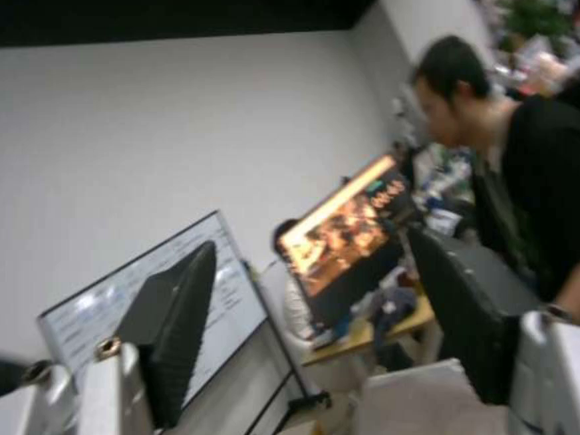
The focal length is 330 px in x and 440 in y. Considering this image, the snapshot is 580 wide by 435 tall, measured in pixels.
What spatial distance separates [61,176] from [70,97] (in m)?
0.539

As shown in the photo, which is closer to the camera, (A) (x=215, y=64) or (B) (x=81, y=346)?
(B) (x=81, y=346)

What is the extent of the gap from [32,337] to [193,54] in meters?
2.519

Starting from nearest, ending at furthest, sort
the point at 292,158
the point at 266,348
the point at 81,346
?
the point at 81,346, the point at 266,348, the point at 292,158

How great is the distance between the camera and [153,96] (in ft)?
9.952

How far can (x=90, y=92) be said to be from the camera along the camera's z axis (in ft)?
8.698

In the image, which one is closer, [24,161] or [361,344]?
[361,344]

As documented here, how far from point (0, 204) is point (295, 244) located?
197.9 centimetres

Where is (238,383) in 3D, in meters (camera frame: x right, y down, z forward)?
(-0.458, 1.103, 2.854)

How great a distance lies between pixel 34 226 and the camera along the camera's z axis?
2.124m

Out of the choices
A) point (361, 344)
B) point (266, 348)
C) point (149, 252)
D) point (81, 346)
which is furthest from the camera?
point (266, 348)

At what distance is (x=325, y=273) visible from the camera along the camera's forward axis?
1.429m

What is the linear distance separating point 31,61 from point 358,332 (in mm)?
2761

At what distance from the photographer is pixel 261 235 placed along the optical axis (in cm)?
336.8

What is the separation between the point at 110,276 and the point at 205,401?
1.050m

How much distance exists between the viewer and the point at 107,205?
247.1 centimetres

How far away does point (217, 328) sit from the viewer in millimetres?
2652

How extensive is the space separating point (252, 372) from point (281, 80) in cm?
282.9

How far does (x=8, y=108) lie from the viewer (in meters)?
2.219

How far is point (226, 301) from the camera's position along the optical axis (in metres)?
2.812

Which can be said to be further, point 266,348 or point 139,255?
point 266,348

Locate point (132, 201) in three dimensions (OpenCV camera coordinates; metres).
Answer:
(-1.276, -0.098, 2.603)

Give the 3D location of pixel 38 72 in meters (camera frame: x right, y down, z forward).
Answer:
(-1.916, -0.830, 2.439)
